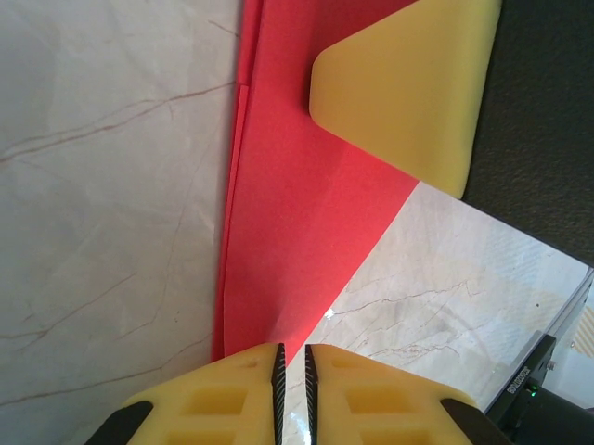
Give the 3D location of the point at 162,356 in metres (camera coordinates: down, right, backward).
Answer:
(0.029, -0.028, -0.079)

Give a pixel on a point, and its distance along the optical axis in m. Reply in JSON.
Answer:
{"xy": [297, 204], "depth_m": 0.091}

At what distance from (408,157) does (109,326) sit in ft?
0.209

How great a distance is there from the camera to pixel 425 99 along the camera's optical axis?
5.9cm

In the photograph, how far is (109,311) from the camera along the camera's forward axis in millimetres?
68

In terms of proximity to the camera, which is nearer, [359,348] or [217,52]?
[217,52]

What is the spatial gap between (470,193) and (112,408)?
0.081 m

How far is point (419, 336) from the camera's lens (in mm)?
170

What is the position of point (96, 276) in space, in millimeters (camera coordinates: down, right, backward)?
(10, -35, -65)

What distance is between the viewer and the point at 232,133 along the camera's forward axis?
0.075m

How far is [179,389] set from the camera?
0.067 m

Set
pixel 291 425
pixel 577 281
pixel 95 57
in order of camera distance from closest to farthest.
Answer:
pixel 95 57, pixel 291 425, pixel 577 281

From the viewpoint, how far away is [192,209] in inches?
2.91

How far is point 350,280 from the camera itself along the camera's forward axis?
118 mm

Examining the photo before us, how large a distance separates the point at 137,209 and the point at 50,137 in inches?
0.70

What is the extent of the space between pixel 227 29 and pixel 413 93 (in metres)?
0.036

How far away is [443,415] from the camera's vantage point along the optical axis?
5.8 cm

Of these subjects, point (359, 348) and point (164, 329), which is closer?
point (164, 329)
